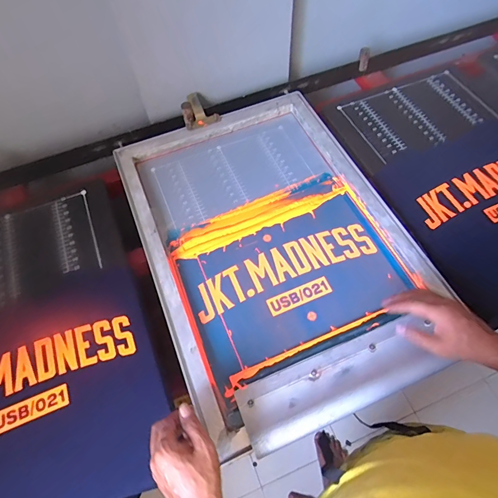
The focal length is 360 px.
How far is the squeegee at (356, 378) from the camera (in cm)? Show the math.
Endpoints: (242, 417), (427, 328)
Actual size ≈ 30.5 cm
Apparent size = √((427 − 242)² + (417 − 328)²) = 205 px
Depth = focal length × actual size ÷ apparent size = 360 × 30.5 ÷ 205 = 53.6 cm
